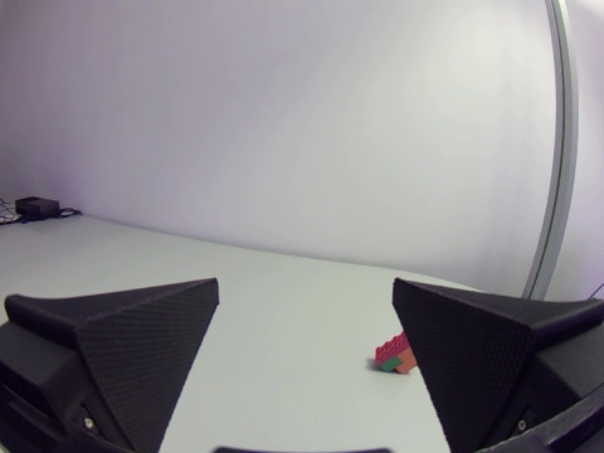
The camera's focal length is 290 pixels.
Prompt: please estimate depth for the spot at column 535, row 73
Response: Roughly 59 cm from the viewpoint.

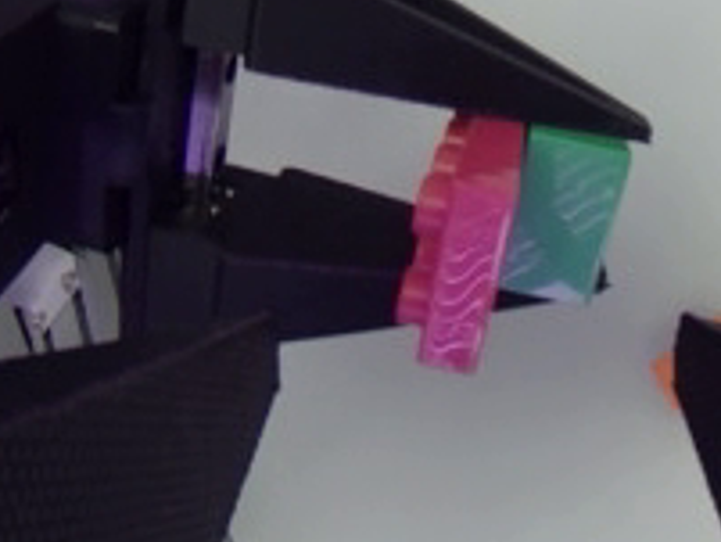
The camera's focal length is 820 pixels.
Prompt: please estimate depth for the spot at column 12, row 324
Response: Roughly 56 cm from the viewpoint.

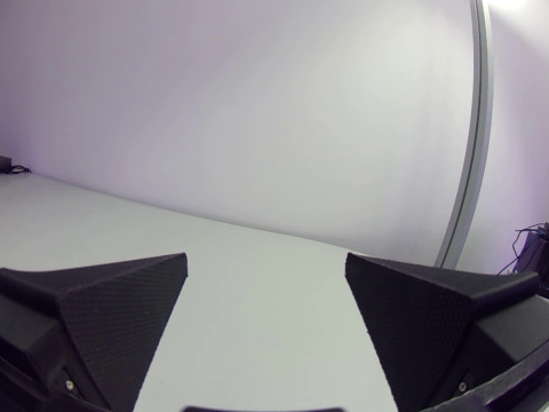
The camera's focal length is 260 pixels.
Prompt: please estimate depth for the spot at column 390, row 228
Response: Roughly 83 cm from the viewpoint.

